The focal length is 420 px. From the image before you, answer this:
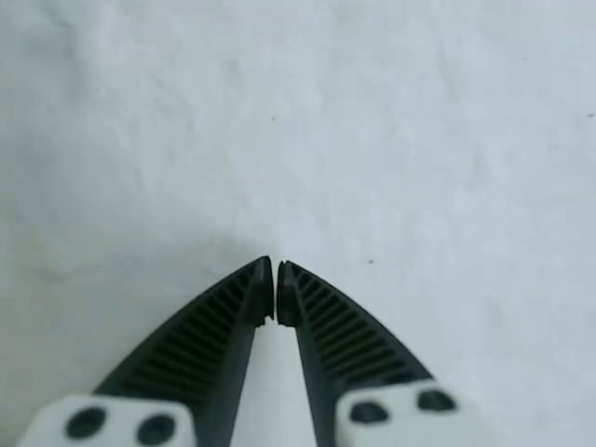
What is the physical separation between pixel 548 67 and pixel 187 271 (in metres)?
0.162

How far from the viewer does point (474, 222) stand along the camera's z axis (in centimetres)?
16.5

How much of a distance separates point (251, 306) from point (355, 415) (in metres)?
0.046

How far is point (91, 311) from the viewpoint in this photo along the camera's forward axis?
0.134 metres

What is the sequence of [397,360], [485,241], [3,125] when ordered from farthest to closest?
[485,241], [3,125], [397,360]

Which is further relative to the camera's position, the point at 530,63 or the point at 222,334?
the point at 530,63

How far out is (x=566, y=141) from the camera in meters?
0.171

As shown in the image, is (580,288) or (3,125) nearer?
(3,125)

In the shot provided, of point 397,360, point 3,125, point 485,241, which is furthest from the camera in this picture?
point 485,241

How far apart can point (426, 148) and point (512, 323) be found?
77mm

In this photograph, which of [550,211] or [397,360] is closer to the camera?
[397,360]

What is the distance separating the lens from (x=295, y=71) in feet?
0.441

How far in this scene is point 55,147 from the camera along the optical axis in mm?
125

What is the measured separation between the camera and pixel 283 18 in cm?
14.5

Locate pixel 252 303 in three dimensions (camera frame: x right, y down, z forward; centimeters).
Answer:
(-1.5, 2.1, 11.4)

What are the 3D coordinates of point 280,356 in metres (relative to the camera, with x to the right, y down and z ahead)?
(-0.010, 0.046, 0.147)

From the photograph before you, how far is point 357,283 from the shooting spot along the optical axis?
0.499ft

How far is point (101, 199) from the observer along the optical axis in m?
0.128

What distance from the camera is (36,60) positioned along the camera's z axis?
0.132m

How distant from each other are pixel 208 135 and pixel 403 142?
73mm

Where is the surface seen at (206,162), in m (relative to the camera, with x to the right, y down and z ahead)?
(-0.032, -0.019, 0.128)

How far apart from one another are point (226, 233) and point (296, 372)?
55 millimetres

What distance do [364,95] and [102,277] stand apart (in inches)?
4.30
